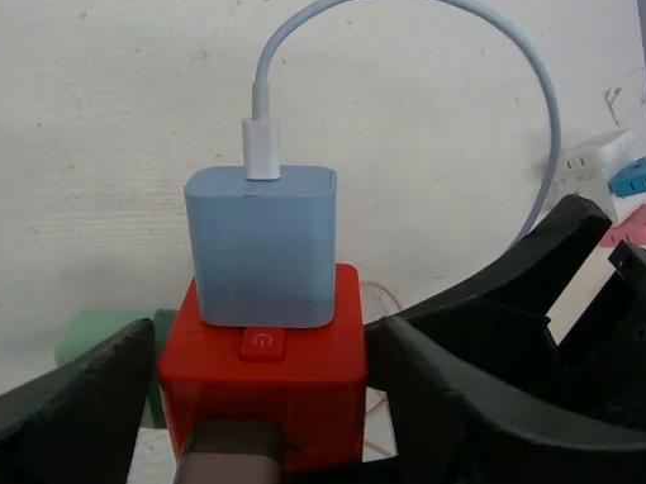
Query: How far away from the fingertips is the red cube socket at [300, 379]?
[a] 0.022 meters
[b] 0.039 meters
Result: a
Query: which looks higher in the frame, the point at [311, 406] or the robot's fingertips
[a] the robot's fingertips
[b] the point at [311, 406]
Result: a
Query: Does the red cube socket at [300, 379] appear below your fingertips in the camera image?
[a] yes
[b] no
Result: a
